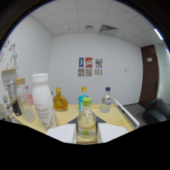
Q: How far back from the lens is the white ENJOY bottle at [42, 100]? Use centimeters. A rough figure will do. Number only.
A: 11
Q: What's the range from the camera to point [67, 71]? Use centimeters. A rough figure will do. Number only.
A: 187
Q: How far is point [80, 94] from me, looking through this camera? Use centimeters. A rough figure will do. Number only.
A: 201
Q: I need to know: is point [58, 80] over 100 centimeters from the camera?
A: Yes
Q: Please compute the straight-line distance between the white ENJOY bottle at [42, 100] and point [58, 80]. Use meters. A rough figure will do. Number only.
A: 1.95
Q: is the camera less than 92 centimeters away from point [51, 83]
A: No
